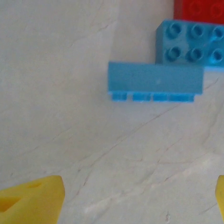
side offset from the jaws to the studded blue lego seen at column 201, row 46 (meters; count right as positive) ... 0.05
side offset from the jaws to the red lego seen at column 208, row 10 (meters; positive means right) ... 0.05
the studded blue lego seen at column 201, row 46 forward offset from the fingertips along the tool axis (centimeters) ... 7
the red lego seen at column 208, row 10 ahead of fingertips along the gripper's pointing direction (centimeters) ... 9
